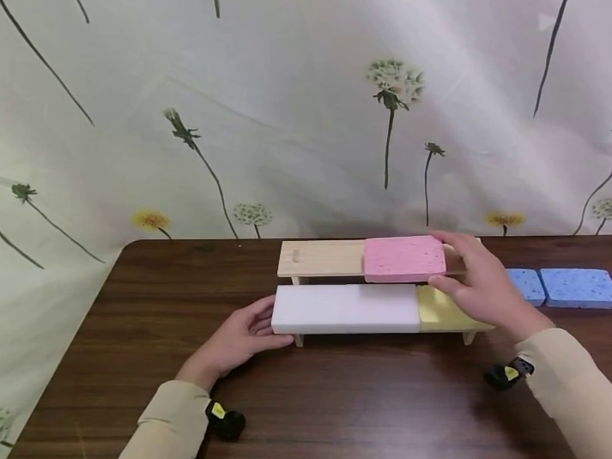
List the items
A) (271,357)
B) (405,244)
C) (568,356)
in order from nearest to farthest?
1. (568,356)
2. (405,244)
3. (271,357)

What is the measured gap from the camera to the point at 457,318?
545 millimetres

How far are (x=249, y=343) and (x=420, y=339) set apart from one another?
0.25 metres

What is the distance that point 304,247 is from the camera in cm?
60.6

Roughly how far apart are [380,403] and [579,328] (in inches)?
12.97

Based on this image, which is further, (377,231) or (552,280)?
(377,231)

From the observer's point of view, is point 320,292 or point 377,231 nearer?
point 320,292

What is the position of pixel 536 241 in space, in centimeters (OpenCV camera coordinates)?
(42.5, 2.4, 71.9)

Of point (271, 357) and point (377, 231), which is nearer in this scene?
point (271, 357)

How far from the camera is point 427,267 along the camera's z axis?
0.50m

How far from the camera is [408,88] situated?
45.9cm

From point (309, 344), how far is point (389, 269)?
193 mm

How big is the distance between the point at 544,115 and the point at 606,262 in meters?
0.33

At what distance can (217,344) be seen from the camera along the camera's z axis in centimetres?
55.8

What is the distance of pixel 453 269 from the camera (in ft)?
1.76

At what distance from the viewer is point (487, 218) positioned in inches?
26.90

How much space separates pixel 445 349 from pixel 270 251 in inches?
14.02

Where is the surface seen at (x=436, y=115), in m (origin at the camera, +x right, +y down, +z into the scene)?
(0.160, -0.155, 0.493)

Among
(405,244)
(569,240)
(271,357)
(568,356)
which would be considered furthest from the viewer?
(569,240)

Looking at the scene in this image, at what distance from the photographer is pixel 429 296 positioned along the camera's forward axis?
56.2 cm

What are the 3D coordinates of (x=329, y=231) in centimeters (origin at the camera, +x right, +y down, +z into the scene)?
(4.4, 0.4, 76.0)

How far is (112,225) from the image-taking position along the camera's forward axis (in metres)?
0.74

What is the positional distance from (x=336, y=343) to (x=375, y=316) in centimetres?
8.9
